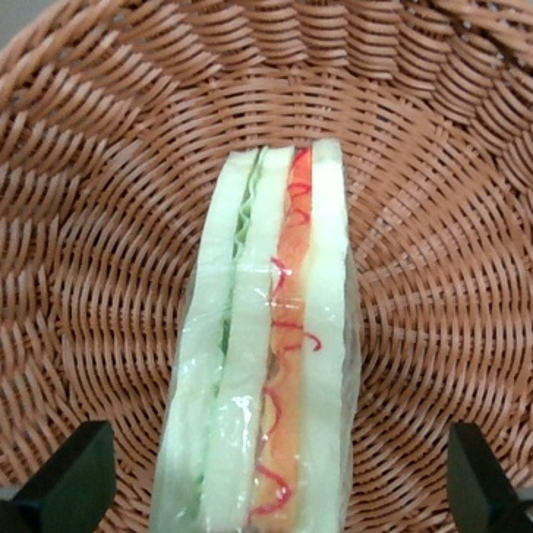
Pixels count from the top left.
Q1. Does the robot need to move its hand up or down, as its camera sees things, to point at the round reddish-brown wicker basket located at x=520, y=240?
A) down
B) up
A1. B

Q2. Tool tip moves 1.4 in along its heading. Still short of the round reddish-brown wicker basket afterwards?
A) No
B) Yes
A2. B

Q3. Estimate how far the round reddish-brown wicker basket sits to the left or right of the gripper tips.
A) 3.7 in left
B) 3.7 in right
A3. B

